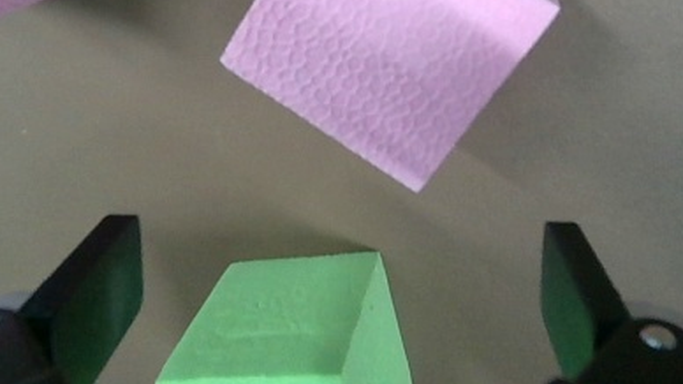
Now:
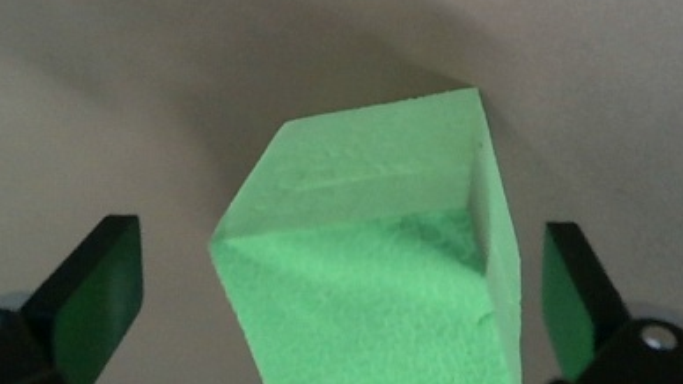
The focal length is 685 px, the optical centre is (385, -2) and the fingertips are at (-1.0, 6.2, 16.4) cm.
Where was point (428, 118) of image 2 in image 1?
[336, 278]
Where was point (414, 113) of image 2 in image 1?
[328, 271]
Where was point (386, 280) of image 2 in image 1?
out of view
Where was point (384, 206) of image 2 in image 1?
[287, 362]
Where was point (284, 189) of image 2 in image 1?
[218, 335]
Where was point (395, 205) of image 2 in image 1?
[294, 362]
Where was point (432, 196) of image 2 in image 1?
[321, 358]
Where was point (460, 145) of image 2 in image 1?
[350, 312]
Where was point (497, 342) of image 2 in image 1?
out of view
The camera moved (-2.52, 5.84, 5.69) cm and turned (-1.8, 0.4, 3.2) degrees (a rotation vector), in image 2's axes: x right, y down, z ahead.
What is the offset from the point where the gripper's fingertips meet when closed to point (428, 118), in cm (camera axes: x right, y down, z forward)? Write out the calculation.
In image 1: (336, 278)
Lens distortion: small
With the camera's turn undone = (336, 278) rotated by (1.8, -0.4, -3.2) degrees = (347, 256)
Disparity in y = 256 - 118 = 138 px
Pixels from centre = 256 - (-2) = 258 px
Depth = (focal length × move down - pixels from centre × move ahead) / disparity = (685 × 5.84 - 258 × 5.69) / 138 = (4000.4 - 1468.02) / 138 = 2532.38 / 138 = 18.4 cm
Right of the camera = (x - centre x) × depth / focal length = (428 - 385) × 18.4 / 685 = 1.2 cm
Down from the camera = (y - centre y) × depth / focal length = (118 - (-2)) × 18.4 / 685 = 3.2 cm
Offset = (right, down, depth) - fingertips = (1.2, 3.2, 18.4) - (-1.0, 6.2, 16.4) = (2.2, -3.0, 2.0) cm
Is that point where the fingertips would close? no
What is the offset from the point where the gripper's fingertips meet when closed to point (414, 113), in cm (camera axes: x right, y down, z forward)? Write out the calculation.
In image 1: (328, 271)
Lens distortion: small
With the camera's turn undone = (328, 271) rotated by (1.8, -0.4, -3.2) degrees = (338, 249)
Disparity in y = 249 - 113 = 136 px
Pixels from centre = 249 - (-2) = 251 px
Depth = (focal length × move down - pixels from centre × move ahead) / disparity = (685 × 5.84 - 251 × 5.69) / 136 = (4000.4 - 1428.19) / 136 = 2572.21 / 136 = 18.9 cm
Right of the camera = (x - centre x) × depth / focal length = (414 - 385) × 18.9 / 685 = 0.8 cm
Down from the camera = (y - centre y) × depth / focal length = (113 - (-2)) × 18.9 / 685 = 3.2 cm
Offset = (right, down, depth) - fingertips = (0.8, 3.2, 18.9) - (-1.0, 6.2, 16.4) = (1.8, -3.0, 2.5) cm
Is that point where the fingertips would close? no
